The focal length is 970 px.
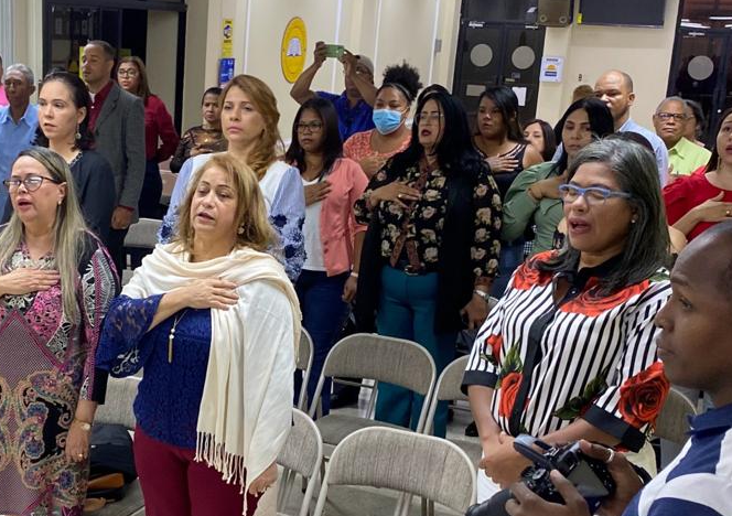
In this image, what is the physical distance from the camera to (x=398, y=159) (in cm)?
428

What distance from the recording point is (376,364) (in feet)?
12.9

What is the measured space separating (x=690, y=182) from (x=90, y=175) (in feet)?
8.61

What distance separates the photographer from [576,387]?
2.28 meters

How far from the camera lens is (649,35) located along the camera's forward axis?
41.1 ft

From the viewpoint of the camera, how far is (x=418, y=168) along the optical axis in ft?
13.8

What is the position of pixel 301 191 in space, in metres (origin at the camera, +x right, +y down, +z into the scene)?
(-0.25, -0.26, 3.75)

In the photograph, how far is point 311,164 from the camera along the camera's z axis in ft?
15.1

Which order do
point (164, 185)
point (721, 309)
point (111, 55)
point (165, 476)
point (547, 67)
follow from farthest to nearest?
1. point (547, 67)
2. point (164, 185)
3. point (111, 55)
4. point (165, 476)
5. point (721, 309)

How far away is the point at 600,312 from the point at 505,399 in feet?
1.09

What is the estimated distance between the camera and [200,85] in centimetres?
970

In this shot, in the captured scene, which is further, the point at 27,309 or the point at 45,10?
the point at 45,10

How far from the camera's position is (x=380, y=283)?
4.29 m

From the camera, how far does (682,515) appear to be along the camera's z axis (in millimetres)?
1107

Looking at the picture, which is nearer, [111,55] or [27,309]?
[27,309]

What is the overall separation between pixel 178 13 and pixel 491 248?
21.3 ft

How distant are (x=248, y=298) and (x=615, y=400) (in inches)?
39.1

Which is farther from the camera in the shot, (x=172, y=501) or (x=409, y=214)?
(x=409, y=214)

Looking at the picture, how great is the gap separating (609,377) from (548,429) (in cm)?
19

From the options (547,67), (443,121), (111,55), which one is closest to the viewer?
(443,121)

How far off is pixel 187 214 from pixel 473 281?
5.63 feet

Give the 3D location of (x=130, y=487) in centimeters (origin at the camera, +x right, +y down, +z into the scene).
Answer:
(-77, 76, 316)

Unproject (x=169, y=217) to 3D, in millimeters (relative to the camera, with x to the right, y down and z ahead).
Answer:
(-643, -131, 3162)
